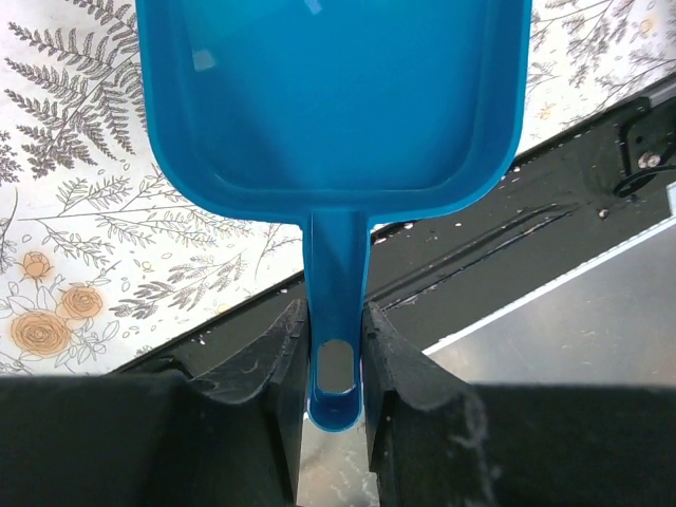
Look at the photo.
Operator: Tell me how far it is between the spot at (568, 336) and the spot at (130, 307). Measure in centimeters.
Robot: 40.6
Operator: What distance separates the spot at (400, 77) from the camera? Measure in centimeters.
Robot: 14.1
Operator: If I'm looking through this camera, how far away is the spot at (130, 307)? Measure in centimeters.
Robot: 31.5
